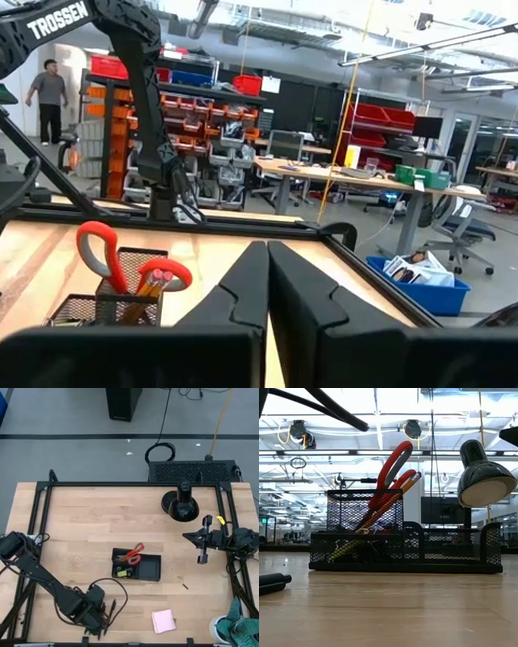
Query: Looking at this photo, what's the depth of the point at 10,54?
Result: 0.4m, roughly.
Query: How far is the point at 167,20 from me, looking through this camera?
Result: About 4.7m from the camera.
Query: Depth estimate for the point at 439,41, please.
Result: It's about 4.8m away.
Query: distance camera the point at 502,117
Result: The depth is 5.3m.
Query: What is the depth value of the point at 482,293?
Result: Roughly 2.7m from the viewpoint.
